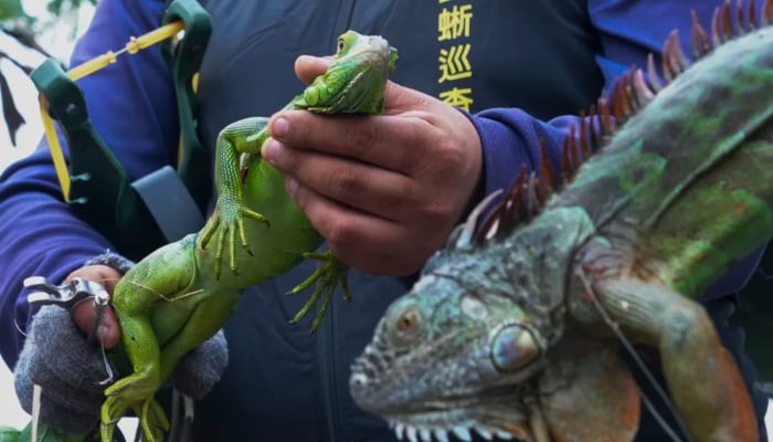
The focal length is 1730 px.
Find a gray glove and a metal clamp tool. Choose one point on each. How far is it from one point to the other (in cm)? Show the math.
Gray glove: pixel (86, 370), depth ≈ 103.2 cm
Metal clamp tool: pixel (71, 297), depth ≈ 100.7 cm
Difference in the image plane ≈ 4.5 cm
Depth difference = 103.2 − 100.7 = 2.5 cm
Straight-line distance = √(difference in the image plane² + depth difference²) = √(4.5² + 2.5²) = 5.1 cm
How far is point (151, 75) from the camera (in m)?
1.289
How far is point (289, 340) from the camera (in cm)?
116.2
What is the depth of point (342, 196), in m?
0.857
